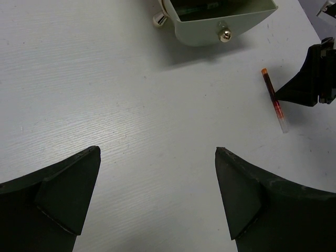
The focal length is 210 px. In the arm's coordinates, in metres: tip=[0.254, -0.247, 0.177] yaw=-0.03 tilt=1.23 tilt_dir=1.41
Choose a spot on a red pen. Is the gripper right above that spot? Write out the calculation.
Red pen: pixel (273, 96)
Where the gripper would land: (121, 174)
Offset right in the image ≈ 0.297 m
Offset up in the image ≈ 0.168 m
Image right, in the arm's axes = (cos(yaw), sin(yaw)) = (cos(-0.03), sin(-0.03)) = (1.000, -0.030)
Image up, in the arm's axes = (-sin(yaw), cos(yaw)) = (0.030, 1.000)
Move = offset right * image right + offset up * image up = 0.297 * (1.000, -0.030) + 0.168 * (0.030, 1.000) = (0.302, 0.159) m
Target = tip + move = (0.254, -0.247) + (0.302, 0.159) = (0.556, -0.088) m
Length of the move = sqrt(0.302^2 + 0.159^2) = 0.341 m
Lined up (within 0.02 m)? 0.341 >= 0.02, so no
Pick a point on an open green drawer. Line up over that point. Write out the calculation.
Open green drawer: pixel (225, 21)
Where the gripper would land: (121, 174)
Offset right in the image ≈ 0.134 m
Offset up in the image ≈ 0.236 m
Image right, in the arm's axes = (cos(yaw), sin(yaw)) = (cos(-0.03), sin(-0.03)) = (1.000, -0.030)
Image up, in the arm's axes = (-sin(yaw), cos(yaw)) = (0.030, 1.000)
Move = offset right * image right + offset up * image up = 0.134 * (1.000, -0.030) + 0.236 * (0.030, 1.000) = (0.141, 0.232) m
Target = tip + move = (0.254, -0.247) + (0.141, 0.232) = (0.395, -0.015) m
Length of the move = sqrt(0.141^2 + 0.232^2) = 0.271 m
Lined up before the move (within 0.02 m)? 0.271 >= 0.02, so no
